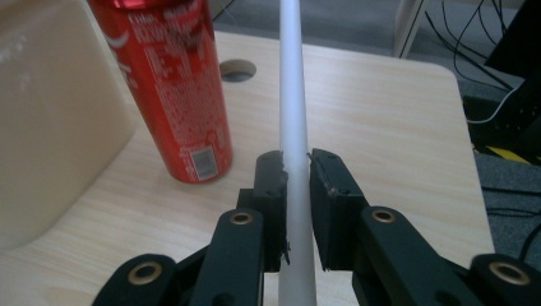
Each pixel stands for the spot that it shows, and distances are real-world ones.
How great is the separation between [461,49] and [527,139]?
0.731 metres

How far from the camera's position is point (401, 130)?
0.265 meters

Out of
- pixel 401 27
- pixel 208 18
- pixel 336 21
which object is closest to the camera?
pixel 208 18

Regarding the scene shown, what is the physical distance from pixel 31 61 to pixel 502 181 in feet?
4.390

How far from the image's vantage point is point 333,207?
74mm

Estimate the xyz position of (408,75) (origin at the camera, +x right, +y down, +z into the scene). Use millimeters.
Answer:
(162, -90, 323)

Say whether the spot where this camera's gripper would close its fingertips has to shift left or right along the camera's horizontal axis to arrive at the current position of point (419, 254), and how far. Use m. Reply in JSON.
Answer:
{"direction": "right", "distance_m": 0.022}

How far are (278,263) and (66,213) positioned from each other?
0.202 metres

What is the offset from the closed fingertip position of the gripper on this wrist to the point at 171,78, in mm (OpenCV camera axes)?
(-61, -46, 34)

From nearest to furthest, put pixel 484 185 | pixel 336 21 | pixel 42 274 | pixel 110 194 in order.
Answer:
1. pixel 42 274
2. pixel 110 194
3. pixel 484 185
4. pixel 336 21

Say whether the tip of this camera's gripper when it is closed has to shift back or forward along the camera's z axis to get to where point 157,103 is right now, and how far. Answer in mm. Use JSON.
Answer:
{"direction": "forward", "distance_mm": 45}

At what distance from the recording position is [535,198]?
98.3cm

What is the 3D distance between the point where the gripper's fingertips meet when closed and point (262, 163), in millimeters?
21

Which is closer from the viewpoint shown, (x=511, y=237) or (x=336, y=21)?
(x=511, y=237)

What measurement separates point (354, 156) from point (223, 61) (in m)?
0.199

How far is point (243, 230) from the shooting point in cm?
6.5

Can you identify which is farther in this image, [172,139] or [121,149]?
[121,149]

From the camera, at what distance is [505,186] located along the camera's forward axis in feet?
3.331

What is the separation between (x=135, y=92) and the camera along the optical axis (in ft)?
0.513

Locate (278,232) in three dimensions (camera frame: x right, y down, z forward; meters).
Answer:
(0.002, 0.022, 0.077)

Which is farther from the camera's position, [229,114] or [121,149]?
[229,114]

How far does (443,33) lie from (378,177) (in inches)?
74.92

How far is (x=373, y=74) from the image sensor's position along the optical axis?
324 millimetres

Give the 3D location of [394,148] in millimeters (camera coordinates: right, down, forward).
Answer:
(113, -4, 251)

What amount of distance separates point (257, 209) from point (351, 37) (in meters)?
1.819

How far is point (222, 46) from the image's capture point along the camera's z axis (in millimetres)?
363

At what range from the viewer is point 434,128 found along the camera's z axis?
10.54 inches
